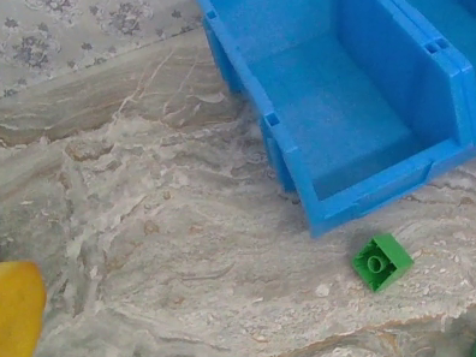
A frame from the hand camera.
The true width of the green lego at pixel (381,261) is 4.1 cm.
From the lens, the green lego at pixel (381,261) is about 37.2 cm away.
